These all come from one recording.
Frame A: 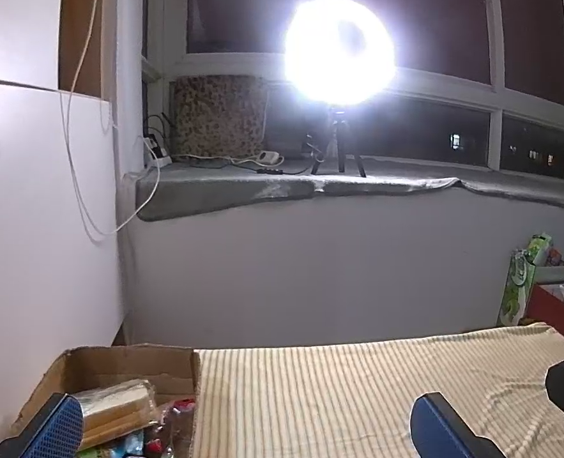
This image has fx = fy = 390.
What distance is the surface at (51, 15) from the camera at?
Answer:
The surface at (51, 15) appears at a camera distance of 45.3 centimetres.
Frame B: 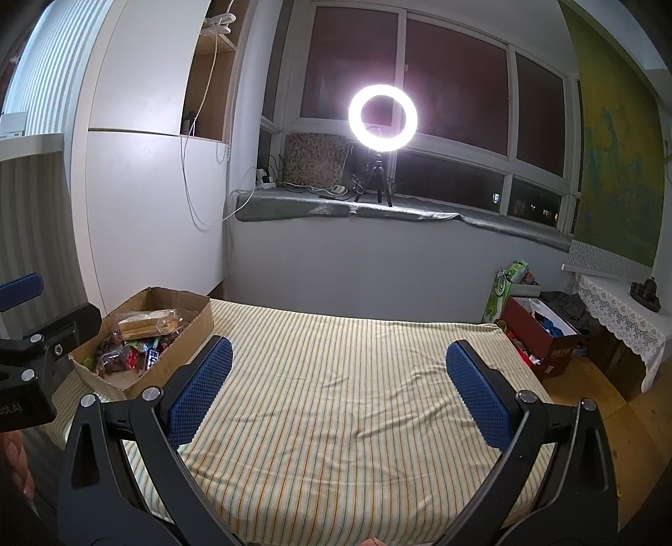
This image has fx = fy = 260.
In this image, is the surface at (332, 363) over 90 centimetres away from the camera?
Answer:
nope
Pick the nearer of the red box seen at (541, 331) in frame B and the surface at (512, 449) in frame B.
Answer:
In the depth comparison of the red box seen at (541, 331) in frame B and the surface at (512, 449) in frame B, the closer one is the surface at (512, 449) in frame B.
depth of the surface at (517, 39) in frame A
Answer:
Measured from the camera, the surface at (517, 39) in frame A is 164.1 centimetres away.
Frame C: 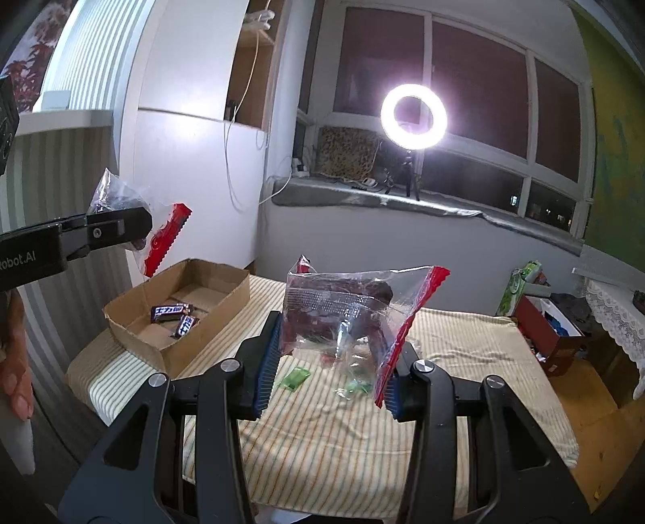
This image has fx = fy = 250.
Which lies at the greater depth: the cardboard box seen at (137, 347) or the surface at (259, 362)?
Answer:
Of the cardboard box seen at (137, 347) and the surface at (259, 362), the camera is farther from the cardboard box seen at (137, 347).
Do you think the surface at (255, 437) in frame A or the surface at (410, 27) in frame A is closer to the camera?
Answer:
Comparing the surface at (255, 437) in frame A and the surface at (410, 27) in frame A, the smaller distance from the camera belongs to the surface at (255, 437) in frame A.
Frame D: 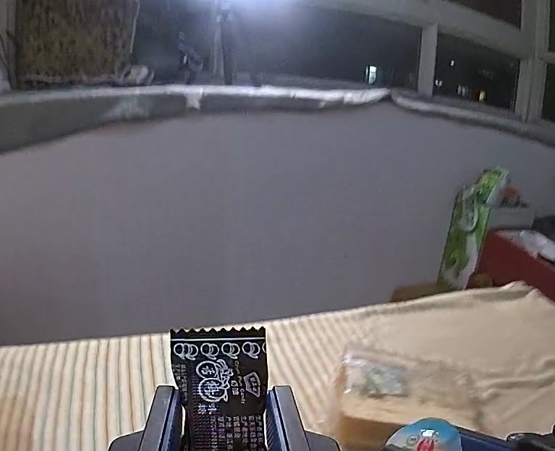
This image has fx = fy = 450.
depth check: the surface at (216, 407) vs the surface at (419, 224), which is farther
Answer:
Of the surface at (216, 407) and the surface at (419, 224), the one with the larger depth is the surface at (419, 224).
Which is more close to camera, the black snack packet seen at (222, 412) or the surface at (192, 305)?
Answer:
Comparing the black snack packet seen at (222, 412) and the surface at (192, 305), the smaller distance from the camera belongs to the black snack packet seen at (222, 412).
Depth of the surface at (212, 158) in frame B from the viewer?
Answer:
The camera sees the surface at (212, 158) in frame B at a depth of 71.6 centimetres.
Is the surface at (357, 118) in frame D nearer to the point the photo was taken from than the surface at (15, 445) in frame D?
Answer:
nope
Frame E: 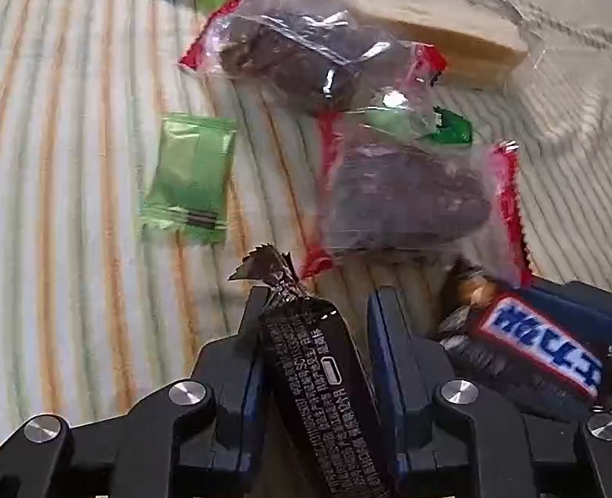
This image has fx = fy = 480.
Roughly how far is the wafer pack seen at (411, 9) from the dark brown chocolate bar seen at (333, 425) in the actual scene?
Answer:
Taking depth into account, the wafer pack seen at (411, 9) and the dark brown chocolate bar seen at (333, 425) are 16.5 centimetres apart.
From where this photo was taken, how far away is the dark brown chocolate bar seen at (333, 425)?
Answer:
The range from the camera to the dark brown chocolate bar seen at (333, 425) is 9.2 centimetres.
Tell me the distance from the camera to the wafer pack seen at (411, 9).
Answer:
The distance between the lens and the wafer pack seen at (411, 9) is 18.0 centimetres.
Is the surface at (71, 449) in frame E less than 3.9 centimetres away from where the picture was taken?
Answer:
nope
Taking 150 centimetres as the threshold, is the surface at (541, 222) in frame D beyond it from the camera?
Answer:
nope
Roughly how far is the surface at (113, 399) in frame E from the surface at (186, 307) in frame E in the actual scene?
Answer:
A straight line from the surface at (113, 399) in frame E to the surface at (186, 307) in frame E would be 3.1 centimetres long.
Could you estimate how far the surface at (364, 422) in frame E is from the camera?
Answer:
The photo places the surface at (364, 422) in frame E at a depth of 9.3 centimetres.
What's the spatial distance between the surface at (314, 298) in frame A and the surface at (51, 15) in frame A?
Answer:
distance from the surface at (314, 298) in frame A to the surface at (51, 15) in frame A is roughly 84.8 centimetres
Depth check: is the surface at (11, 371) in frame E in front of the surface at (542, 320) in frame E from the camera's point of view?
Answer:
yep
